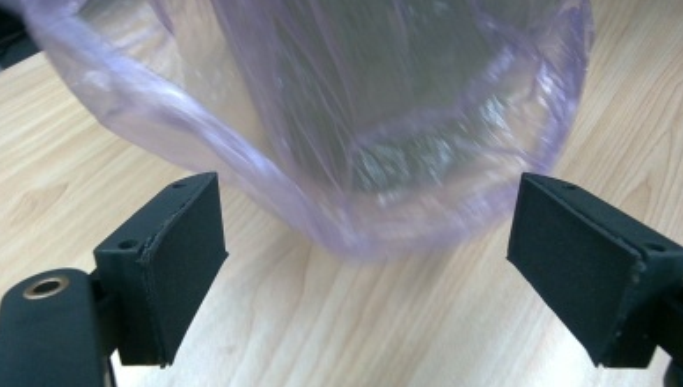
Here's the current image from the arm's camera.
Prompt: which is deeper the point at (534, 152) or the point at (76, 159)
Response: The point at (76, 159)

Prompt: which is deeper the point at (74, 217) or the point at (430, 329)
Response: The point at (74, 217)

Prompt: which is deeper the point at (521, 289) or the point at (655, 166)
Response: The point at (655, 166)

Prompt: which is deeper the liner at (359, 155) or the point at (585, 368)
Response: The liner at (359, 155)

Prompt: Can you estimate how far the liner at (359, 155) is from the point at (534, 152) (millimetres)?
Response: 103 mm

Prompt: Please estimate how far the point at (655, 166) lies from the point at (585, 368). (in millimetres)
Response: 141 mm

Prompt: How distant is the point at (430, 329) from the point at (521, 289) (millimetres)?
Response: 52 mm

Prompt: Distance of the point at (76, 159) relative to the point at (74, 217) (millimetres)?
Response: 54 mm

